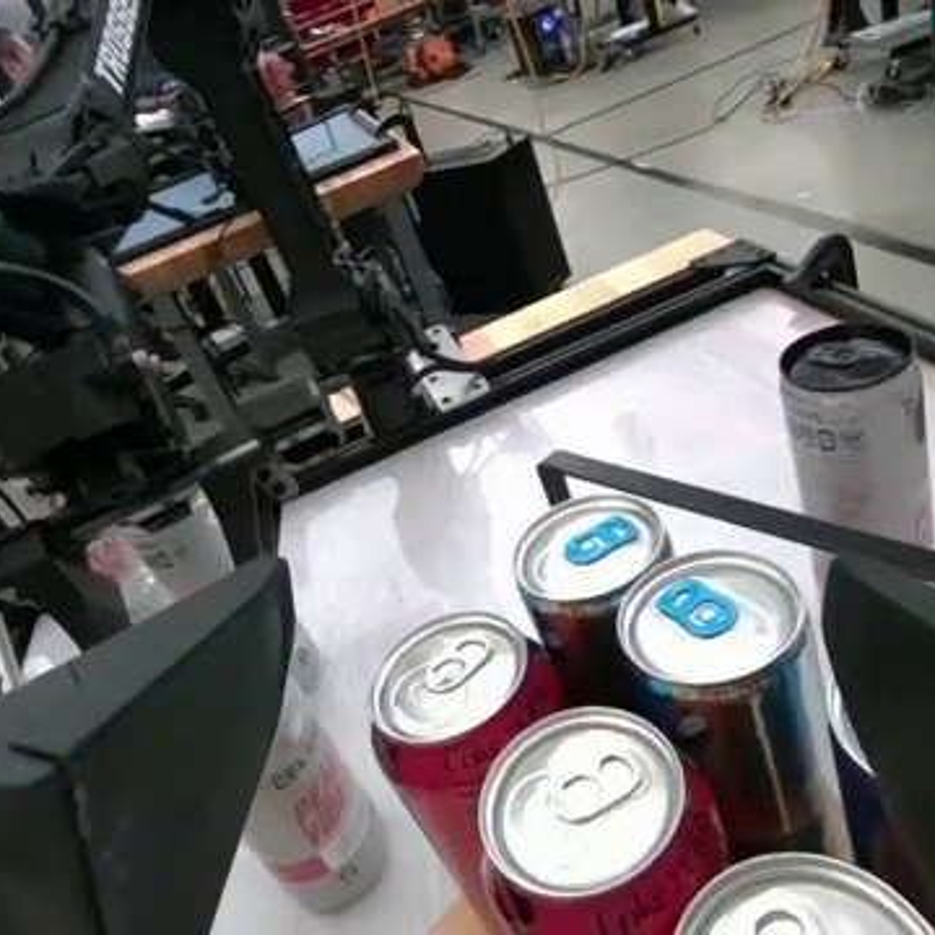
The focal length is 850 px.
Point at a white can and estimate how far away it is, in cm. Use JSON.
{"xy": [853, 375], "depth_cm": 34.9}
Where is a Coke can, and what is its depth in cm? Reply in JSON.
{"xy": [466, 689], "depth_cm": 26.0}
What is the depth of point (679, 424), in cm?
64.4
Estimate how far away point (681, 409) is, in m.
0.660
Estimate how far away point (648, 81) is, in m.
4.797
